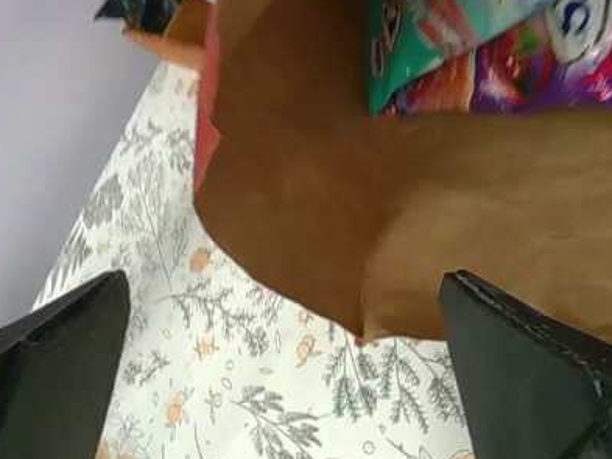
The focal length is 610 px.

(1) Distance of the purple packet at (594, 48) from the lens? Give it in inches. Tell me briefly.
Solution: Roughly 9.5 in.
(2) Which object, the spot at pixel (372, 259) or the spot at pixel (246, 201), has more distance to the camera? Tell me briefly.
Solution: The spot at pixel (372, 259) is the more distant one.
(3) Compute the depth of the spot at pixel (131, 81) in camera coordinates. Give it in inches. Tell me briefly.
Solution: Maybe 25.4 in.
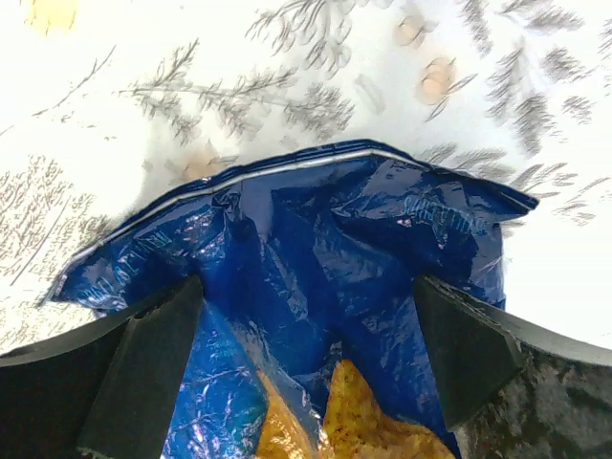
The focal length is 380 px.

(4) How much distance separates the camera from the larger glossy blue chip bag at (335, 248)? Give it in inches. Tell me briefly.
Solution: Somewhere near 5.0 in.
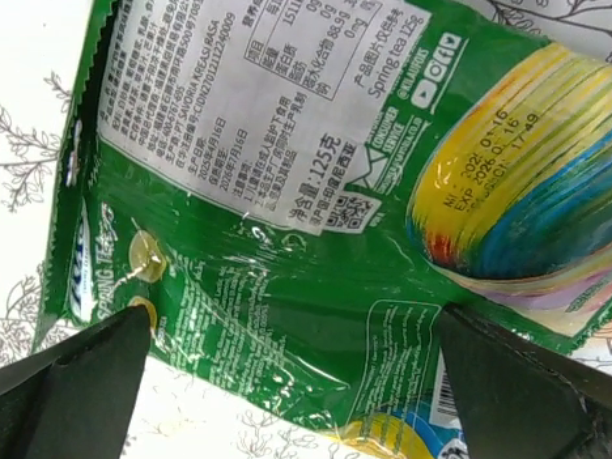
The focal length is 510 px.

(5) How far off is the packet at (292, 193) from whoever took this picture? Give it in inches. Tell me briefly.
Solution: 4.6 in from the camera.
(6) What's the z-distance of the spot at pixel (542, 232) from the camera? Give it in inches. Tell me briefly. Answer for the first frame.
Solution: About 10.2 in from the camera.
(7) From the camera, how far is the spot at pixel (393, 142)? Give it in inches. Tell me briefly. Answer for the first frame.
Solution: Depth: 12.9 in.
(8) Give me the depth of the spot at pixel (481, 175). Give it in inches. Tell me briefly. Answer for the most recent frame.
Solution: 4.3 in or so.
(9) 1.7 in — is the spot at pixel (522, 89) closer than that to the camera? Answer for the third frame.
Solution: No.
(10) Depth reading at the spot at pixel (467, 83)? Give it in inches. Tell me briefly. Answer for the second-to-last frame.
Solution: It's 5.0 in away.
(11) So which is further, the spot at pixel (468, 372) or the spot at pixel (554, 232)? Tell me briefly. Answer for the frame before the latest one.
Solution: It would be the spot at pixel (554, 232).
